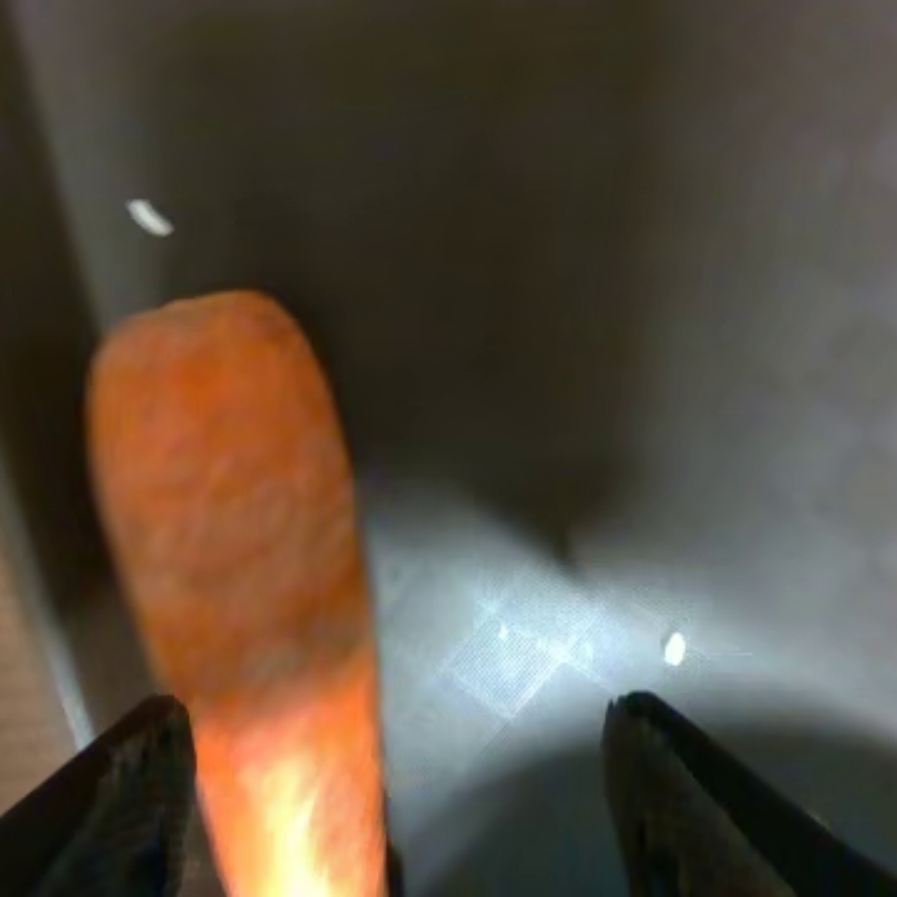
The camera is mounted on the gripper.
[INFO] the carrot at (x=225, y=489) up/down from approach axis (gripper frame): 3 centimetres up
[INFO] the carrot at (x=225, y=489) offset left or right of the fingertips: 2 centimetres left
